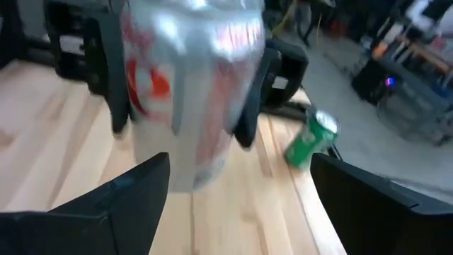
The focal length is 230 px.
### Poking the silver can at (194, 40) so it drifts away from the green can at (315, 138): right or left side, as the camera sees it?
right

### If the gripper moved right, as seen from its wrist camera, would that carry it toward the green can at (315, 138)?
yes

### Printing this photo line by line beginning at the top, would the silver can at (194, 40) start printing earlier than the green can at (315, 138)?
yes

